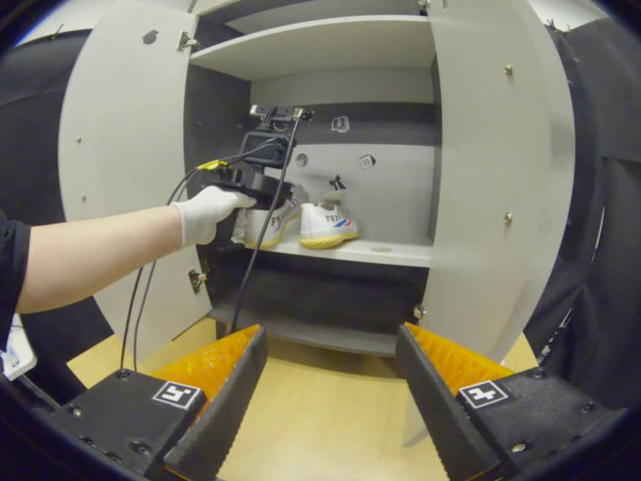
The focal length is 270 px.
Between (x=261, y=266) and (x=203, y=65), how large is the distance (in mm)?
656

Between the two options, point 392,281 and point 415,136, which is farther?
point 392,281

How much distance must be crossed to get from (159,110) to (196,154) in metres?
0.149

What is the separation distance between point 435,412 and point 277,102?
0.737 metres

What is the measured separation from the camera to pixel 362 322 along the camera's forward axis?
511 millimetres

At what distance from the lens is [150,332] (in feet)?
1.257

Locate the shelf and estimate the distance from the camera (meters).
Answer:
(373, 250), 0.418 meters

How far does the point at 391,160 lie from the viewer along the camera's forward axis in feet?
1.872

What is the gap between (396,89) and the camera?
19.59 inches

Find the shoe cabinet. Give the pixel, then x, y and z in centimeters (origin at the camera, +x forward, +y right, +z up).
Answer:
(309, 45), at (37.4, -2.6, 43.4)

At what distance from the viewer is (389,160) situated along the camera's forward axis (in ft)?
1.879

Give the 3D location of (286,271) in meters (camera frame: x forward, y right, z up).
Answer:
(0.755, -0.101, -0.104)

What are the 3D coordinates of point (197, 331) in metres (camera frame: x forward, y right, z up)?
(0.644, -0.352, -0.298)

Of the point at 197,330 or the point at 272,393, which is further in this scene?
the point at 197,330

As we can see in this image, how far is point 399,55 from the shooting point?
40.0 centimetres

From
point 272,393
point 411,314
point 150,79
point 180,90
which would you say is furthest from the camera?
point 411,314

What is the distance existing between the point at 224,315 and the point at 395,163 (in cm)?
56.4

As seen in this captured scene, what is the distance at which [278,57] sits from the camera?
42.8cm

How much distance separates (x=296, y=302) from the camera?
0.597 meters
